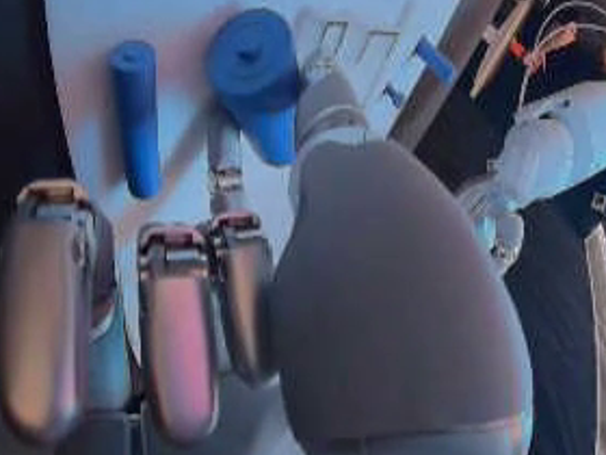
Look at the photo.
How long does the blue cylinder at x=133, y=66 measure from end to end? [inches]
1.9

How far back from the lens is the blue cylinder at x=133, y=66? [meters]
0.075

